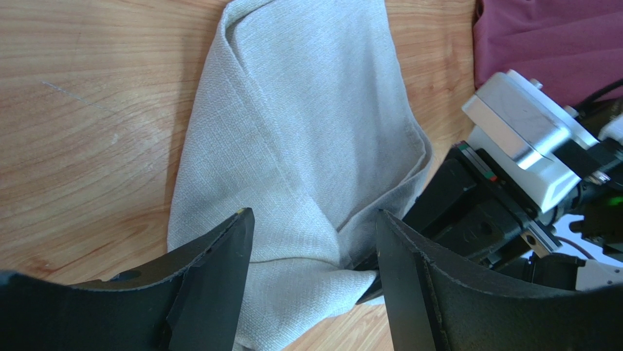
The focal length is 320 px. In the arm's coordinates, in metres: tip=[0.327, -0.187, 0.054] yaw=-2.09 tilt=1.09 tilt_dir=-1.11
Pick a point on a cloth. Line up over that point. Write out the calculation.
Cloth: at (308, 150)
Going straight down, the gripper lands at: (261, 209)
Offset right in the picture ≈ 0.040 m
Offset up in the picture ≈ 0.034 m
Picture right, in the arm's axes = (cos(yaw), sin(yaw)) = (cos(-2.09), sin(-2.09)) = (-0.496, -0.868)
Picture up, in the arm's axes = (-sin(yaw), cos(yaw)) = (0.868, -0.496)
Move = offset right × picture right + offset up × picture up = 0.040 × (-0.496, -0.868) + 0.034 × (0.868, -0.496) = (0.010, -0.052) m
Target = tip + move = (0.327, -0.187) + (0.010, -0.052) = (0.337, -0.239) m
Distance to move = √(0.010² + (-0.052)²) = 0.053 m
Lined up before moving (within 0.02 m)? 0.053 ≥ 0.02, so no
